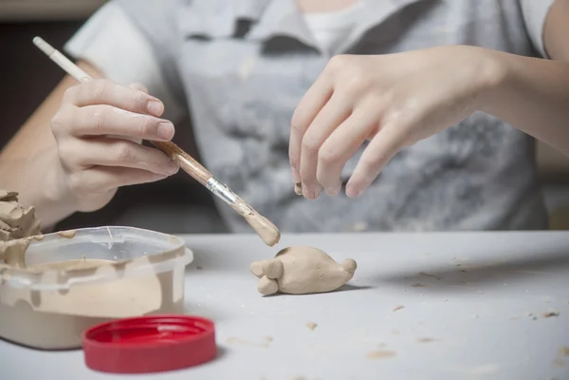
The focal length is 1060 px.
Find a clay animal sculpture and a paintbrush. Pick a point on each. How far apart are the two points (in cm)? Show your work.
Clay animal sculpture: at (302, 272), depth ≈ 67.3 cm
Paintbrush: at (183, 161), depth ≈ 71.9 cm
Gap across the image ≈ 10.7 cm
Depth gap = 71.9 − 67.3 = 4.6 cm
Distance = √(gap across the image² + depth gap²) = √(10.7² + 4.6²) = 11.6 cm
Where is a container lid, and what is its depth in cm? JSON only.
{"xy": [149, 344], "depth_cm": 56.2}
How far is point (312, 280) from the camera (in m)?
0.68
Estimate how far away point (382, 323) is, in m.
0.62
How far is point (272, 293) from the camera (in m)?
0.68
